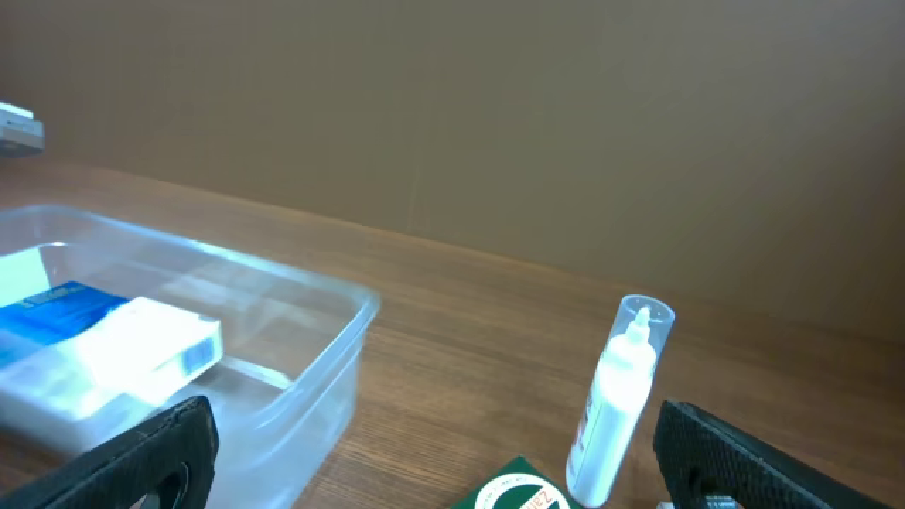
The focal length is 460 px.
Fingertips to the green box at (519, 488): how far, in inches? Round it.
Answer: Around 8 inches to the green box at (519, 488).
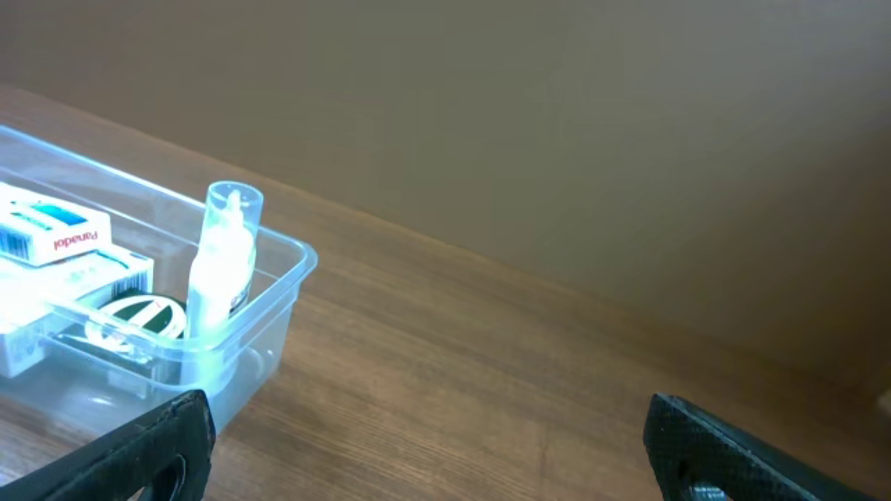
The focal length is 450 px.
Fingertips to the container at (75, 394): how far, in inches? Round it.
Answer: Around 11 inches to the container at (75, 394).
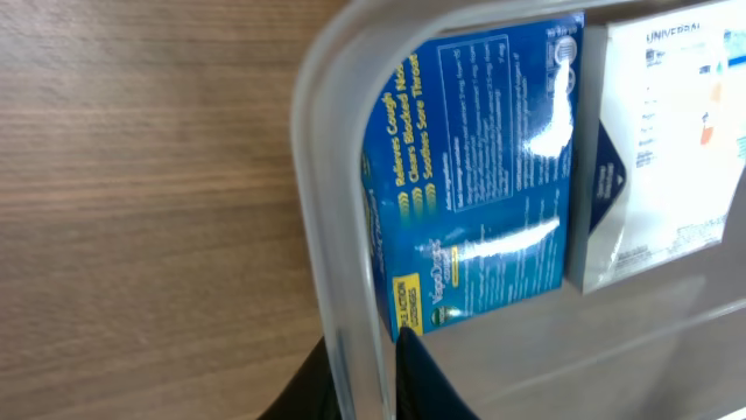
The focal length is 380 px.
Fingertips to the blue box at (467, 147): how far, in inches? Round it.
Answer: Around 3 inches to the blue box at (467, 147).
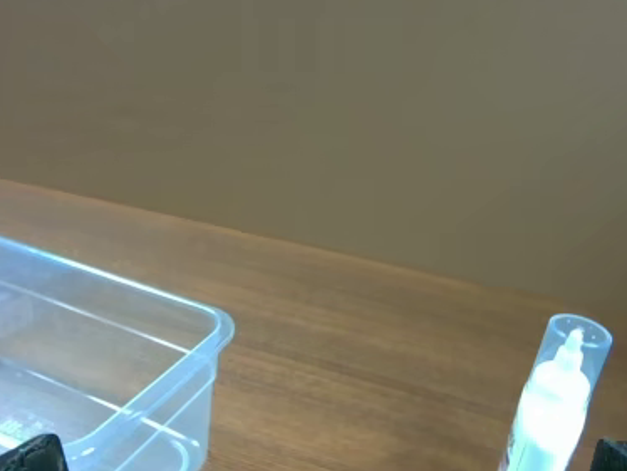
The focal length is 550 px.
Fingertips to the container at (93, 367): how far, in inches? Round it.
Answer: Around 13 inches to the container at (93, 367).
